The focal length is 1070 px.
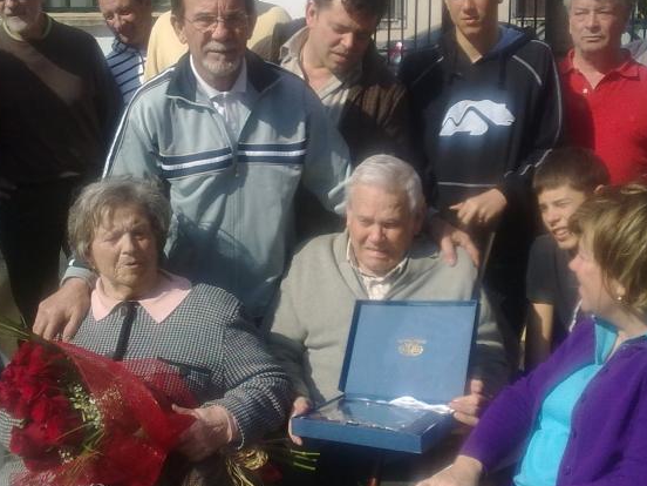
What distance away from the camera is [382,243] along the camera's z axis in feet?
10.2

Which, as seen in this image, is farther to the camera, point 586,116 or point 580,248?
point 586,116

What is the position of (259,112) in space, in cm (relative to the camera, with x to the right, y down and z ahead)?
(-19, -39, 321)

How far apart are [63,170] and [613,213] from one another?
2.58 metres

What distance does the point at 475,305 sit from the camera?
2952mm

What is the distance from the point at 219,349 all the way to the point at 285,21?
190 cm

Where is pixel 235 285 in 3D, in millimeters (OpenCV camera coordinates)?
(-270, 131, 3278)

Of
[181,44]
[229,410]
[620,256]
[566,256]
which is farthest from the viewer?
[181,44]

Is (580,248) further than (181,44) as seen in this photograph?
No

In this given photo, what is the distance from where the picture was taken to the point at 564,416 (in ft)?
8.15

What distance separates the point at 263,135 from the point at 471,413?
1.03 metres

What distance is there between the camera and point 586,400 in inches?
91.0

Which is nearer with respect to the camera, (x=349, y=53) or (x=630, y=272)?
(x=630, y=272)

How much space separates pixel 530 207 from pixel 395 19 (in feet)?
32.9

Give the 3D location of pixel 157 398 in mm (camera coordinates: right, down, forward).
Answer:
(-416, 390, 2705)

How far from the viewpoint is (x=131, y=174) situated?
10.4 ft

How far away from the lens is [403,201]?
3.11 meters

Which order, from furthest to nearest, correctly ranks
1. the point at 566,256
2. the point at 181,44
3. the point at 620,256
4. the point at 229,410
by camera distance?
the point at 181,44
the point at 566,256
the point at 229,410
the point at 620,256

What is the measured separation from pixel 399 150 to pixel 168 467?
133cm

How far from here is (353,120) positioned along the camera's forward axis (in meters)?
3.50

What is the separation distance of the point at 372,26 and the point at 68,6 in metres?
4.43

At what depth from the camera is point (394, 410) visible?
2885mm

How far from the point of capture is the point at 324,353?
10.4ft
